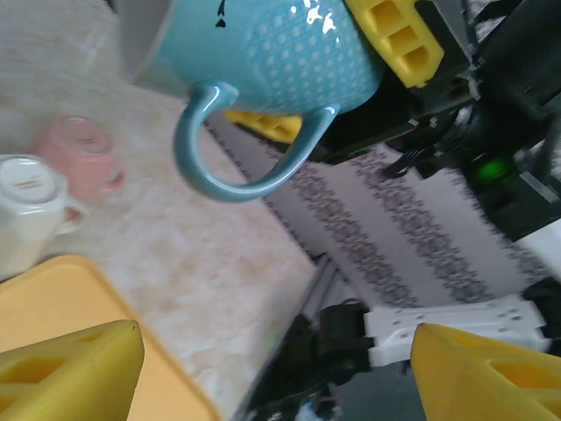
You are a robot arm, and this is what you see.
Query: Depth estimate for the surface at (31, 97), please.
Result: 45.1 cm
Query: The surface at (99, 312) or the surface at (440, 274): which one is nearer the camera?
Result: the surface at (99, 312)
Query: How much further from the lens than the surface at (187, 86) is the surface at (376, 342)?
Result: 30.5 cm
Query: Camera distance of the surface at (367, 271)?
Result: 76.9 cm
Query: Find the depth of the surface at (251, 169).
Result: 79.0 cm
